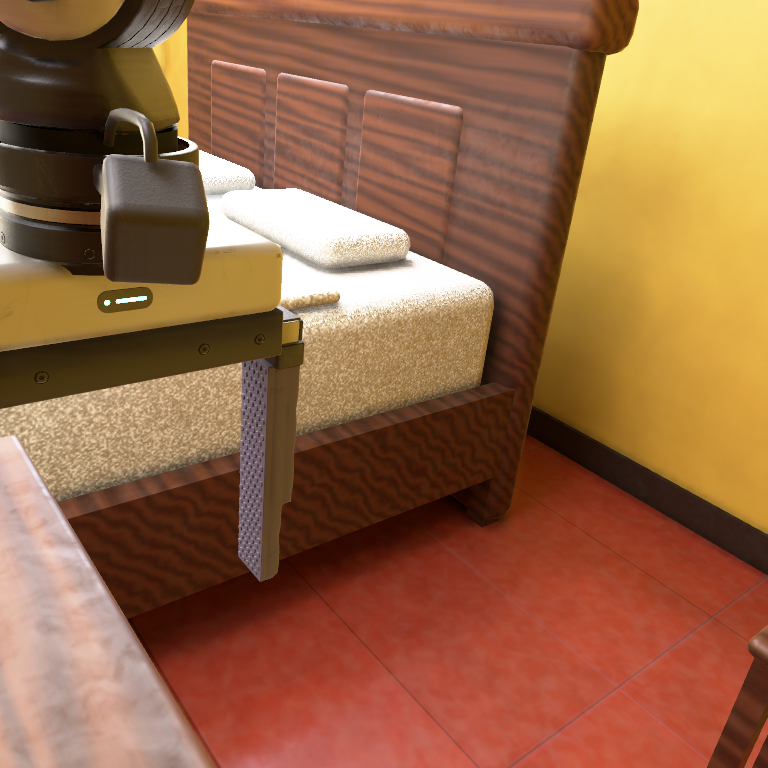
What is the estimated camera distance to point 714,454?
2167 millimetres

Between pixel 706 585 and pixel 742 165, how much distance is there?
1.157 meters

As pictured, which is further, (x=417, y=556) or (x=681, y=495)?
(x=681, y=495)

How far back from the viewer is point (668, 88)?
6.766 feet

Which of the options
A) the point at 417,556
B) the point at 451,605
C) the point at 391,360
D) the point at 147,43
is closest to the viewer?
the point at 147,43

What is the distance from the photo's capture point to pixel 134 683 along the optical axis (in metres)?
0.632

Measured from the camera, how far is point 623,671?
170.1 centimetres

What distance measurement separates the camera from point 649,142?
2139mm

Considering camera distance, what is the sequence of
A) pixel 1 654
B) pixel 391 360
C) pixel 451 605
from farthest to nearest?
1. pixel 451 605
2. pixel 391 360
3. pixel 1 654

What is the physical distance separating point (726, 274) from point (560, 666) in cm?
116.8

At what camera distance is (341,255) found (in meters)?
1.808

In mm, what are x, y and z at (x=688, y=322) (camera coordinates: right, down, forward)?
(908, -183, 2151)

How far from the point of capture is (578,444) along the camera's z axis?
254.4 cm

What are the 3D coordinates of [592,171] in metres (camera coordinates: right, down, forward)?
(0.667, -0.680, 2.309)

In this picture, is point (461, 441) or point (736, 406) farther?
point (736, 406)

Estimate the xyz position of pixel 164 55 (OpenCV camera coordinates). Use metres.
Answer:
(-1.392, -2.084, 4.579)

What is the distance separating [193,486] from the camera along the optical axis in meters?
1.423

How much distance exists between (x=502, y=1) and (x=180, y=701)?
1.733 metres

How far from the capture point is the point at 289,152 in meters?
2.575

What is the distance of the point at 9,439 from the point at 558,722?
1240 mm

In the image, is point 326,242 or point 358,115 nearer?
point 326,242

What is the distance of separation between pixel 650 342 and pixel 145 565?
1627mm

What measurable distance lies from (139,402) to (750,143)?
1.679 metres
